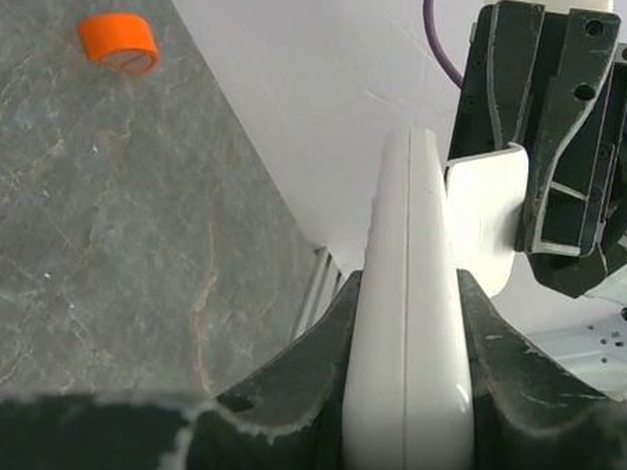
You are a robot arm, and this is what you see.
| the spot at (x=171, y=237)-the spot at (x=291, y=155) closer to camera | spot at (x=171, y=237) |
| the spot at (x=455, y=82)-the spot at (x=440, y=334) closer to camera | spot at (x=440, y=334) |
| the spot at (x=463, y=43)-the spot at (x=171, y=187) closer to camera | spot at (x=171, y=187) |
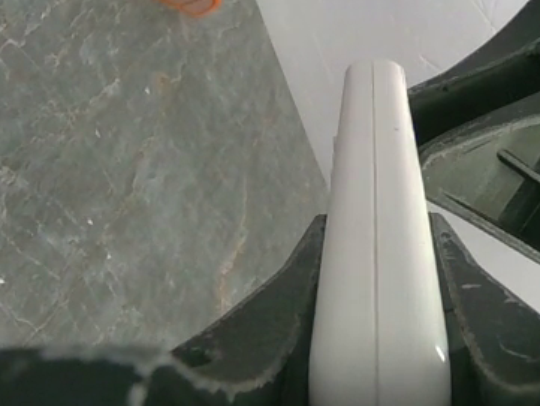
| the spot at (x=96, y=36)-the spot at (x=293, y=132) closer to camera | spot at (x=96, y=36) |
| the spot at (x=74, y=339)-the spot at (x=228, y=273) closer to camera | spot at (x=74, y=339) |
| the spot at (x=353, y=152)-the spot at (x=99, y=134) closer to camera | spot at (x=353, y=152) |
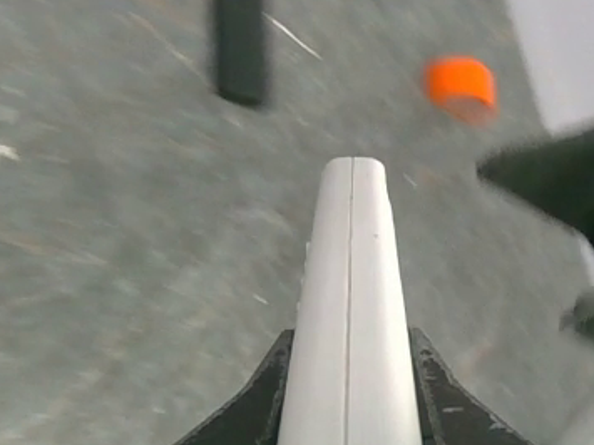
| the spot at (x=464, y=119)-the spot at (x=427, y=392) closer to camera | spot at (x=427, y=392) |
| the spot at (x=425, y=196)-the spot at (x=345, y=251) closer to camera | spot at (x=345, y=251) |
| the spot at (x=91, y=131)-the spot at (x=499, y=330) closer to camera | spot at (x=91, y=131) |
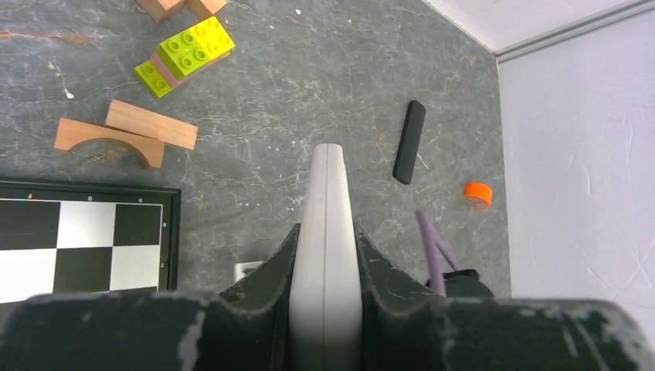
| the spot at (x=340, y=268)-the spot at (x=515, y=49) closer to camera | spot at (x=340, y=268) |
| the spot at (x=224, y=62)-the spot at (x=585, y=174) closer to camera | spot at (x=224, y=62) |
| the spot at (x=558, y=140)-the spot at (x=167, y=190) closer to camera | spot at (x=167, y=190) |
